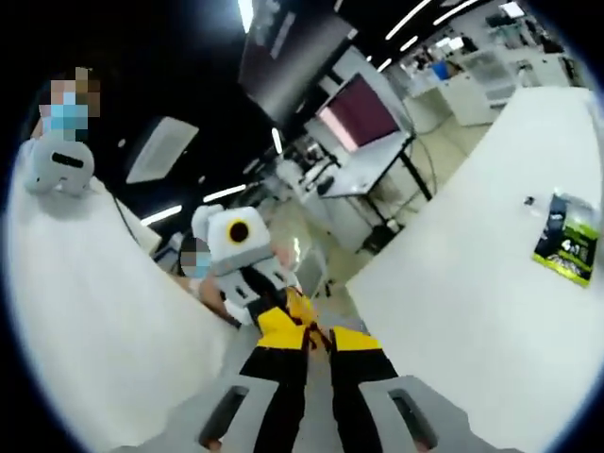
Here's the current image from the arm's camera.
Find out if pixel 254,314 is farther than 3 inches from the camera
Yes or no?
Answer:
yes
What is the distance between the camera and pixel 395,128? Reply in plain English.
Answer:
The distance between the lens and pixel 395,128 is 19.5 inches.
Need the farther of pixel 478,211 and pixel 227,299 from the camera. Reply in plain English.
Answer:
Of the pair pixel 478,211 and pixel 227,299, the one farther out is pixel 478,211.
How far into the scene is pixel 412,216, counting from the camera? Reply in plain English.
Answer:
Measured from the camera, pixel 412,216 is 64.2 inches away.
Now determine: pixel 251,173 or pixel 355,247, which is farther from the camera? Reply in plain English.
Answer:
Comparing pixel 251,173 with pixel 355,247, the object at greater depth is pixel 251,173.
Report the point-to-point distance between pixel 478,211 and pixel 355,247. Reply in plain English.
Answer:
The direct distance between pixel 478,211 and pixel 355,247 works out to 64.1 inches.
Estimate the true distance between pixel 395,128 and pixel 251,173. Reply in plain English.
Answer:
Pixel 251,173 lies at a distance from pixel 395,128 of about 177.7 inches.
